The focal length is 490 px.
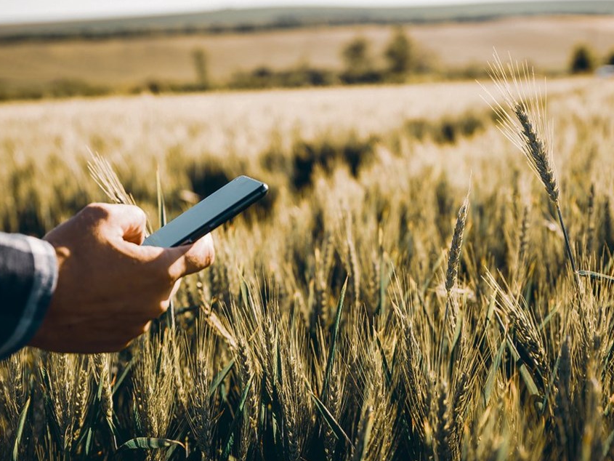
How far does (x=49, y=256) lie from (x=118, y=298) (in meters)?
0.12

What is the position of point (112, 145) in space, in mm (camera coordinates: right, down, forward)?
(-1755, -763, 4358)

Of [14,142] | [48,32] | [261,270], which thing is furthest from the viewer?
[48,32]

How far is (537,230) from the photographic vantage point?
1.52m

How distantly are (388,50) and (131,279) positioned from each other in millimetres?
49154

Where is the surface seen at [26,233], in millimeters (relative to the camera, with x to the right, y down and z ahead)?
(-1472, 13, 2527)

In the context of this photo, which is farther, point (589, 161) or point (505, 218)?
point (589, 161)

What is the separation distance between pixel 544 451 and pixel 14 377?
949 mm

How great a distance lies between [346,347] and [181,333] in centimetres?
38

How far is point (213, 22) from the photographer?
70604mm

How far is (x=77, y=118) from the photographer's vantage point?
22.5 feet

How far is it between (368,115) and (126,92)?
20312 mm

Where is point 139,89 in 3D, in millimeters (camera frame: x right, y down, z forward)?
(-8786, -7396, 25340)

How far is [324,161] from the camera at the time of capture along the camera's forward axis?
411 centimetres

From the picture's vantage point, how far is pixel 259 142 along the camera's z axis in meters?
4.33

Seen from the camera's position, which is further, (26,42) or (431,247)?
(26,42)

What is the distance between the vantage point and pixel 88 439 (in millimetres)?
857

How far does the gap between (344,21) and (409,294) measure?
249 feet

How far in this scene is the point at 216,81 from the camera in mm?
30548

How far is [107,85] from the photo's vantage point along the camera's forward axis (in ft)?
99.3

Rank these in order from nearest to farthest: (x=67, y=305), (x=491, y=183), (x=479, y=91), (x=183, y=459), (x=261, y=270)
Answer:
(x=67, y=305) → (x=183, y=459) → (x=261, y=270) → (x=491, y=183) → (x=479, y=91)

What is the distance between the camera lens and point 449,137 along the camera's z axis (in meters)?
5.71

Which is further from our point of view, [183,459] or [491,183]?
[491,183]
